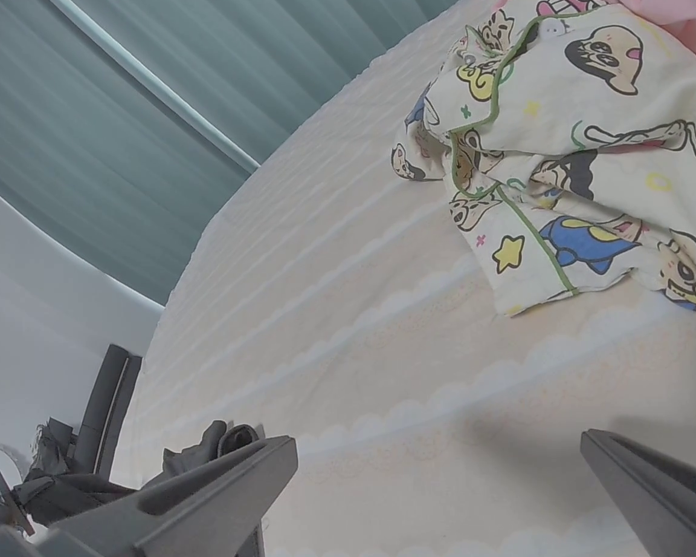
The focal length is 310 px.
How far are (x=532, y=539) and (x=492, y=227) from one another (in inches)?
6.27

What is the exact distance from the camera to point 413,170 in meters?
0.266

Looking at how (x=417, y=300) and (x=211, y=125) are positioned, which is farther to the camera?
(x=211, y=125)

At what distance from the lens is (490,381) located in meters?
0.136

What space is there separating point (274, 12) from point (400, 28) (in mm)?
525

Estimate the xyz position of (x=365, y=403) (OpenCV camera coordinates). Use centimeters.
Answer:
(0.9, 7.9, 19.2)

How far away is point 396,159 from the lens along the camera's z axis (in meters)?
0.278

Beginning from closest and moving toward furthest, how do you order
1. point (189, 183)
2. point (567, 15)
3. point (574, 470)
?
point (574, 470), point (567, 15), point (189, 183)

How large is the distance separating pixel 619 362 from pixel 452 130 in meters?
0.162

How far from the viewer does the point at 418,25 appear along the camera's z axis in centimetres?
107.2

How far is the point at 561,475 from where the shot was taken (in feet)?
0.299

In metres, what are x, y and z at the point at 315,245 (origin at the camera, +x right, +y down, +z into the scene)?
(-0.039, -0.039, 0.379)

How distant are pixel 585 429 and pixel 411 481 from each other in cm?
9.0

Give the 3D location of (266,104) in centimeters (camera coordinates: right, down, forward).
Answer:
(-40.7, -79.5, 137.2)

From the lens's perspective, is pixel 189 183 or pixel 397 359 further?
pixel 189 183

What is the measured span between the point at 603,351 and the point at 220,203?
6.408 ft

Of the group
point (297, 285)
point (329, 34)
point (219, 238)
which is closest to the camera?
point (297, 285)

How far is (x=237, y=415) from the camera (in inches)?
12.46

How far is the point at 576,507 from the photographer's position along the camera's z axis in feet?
0.264

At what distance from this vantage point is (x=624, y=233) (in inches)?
4.17

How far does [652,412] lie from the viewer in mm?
75

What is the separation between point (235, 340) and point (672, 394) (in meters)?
0.443

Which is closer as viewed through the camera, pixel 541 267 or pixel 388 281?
pixel 541 267
